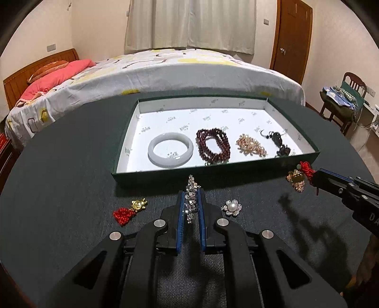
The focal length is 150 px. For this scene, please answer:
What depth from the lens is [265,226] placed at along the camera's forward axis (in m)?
0.14

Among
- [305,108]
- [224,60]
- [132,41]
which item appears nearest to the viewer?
[305,108]

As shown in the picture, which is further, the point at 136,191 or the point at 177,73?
the point at 177,73

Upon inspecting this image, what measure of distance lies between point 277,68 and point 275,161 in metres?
2.38

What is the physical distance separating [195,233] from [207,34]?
197.2 centimetres

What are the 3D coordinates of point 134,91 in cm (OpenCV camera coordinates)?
(-22.2, -25.8, 49.1)

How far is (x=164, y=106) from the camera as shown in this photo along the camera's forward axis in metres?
0.31

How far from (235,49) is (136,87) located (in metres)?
1.69

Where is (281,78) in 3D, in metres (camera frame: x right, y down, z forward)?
(0.414, -0.367, 0.499)

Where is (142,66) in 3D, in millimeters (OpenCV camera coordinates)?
(-206, -391, 499)

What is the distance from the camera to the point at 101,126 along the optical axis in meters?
0.29

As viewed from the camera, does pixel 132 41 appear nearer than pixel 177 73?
No

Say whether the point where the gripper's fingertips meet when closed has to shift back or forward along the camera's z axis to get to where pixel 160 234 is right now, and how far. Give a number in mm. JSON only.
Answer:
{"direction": "back", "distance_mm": 57}

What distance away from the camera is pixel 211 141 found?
9.53 inches

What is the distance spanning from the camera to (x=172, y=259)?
0.386 feet

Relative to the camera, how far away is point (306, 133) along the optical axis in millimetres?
294

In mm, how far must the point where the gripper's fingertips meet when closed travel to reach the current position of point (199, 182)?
51

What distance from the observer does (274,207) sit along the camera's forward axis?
0.16m

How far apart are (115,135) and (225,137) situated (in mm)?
210

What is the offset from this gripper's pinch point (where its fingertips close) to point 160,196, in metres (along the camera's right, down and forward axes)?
(-0.037, 0.011, 0.039)

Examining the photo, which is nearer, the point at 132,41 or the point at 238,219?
the point at 238,219

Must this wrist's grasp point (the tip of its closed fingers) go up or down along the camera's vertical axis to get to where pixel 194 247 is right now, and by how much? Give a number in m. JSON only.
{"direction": "down", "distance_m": 0.055}

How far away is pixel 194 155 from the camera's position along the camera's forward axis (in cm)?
21.7

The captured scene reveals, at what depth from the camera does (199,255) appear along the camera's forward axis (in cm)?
12.1

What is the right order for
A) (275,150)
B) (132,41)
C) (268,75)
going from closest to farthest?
(275,150), (268,75), (132,41)

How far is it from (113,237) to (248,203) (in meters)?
0.15

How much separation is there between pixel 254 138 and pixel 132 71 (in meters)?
0.51
